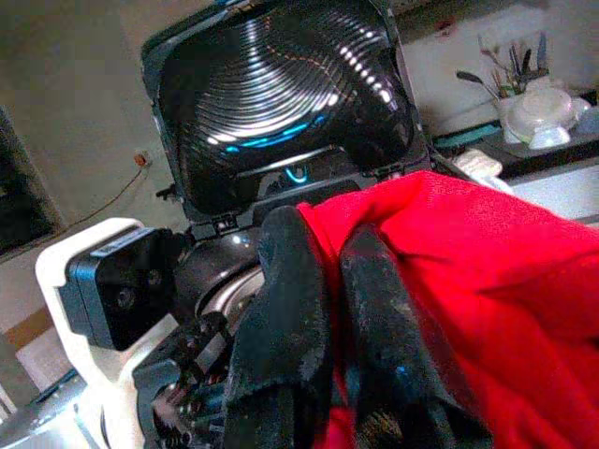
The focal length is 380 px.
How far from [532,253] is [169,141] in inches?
25.35

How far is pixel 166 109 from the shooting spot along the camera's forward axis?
632mm

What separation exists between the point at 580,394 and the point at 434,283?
3.7 cm

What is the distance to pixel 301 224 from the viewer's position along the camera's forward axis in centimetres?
8.7

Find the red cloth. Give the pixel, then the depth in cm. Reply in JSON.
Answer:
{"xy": [486, 281], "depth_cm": 8.7}

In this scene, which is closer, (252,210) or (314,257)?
(314,257)

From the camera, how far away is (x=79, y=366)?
0.485 ft

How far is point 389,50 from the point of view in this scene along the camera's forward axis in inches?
21.53

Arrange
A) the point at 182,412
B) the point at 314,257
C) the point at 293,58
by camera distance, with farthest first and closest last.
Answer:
the point at 293,58
the point at 182,412
the point at 314,257

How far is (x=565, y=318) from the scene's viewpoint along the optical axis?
0.275 feet

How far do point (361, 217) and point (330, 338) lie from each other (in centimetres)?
3.7

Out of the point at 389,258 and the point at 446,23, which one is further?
the point at 446,23

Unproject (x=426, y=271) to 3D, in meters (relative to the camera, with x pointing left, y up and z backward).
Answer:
(-0.031, -0.013, -0.093)

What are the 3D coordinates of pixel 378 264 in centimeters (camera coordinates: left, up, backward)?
(-1.5, -0.8, -7.2)

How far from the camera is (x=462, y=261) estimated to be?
88 mm

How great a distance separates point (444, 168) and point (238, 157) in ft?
1.081

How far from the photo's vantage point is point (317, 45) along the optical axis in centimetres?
55.9

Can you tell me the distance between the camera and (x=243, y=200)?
0.676 m
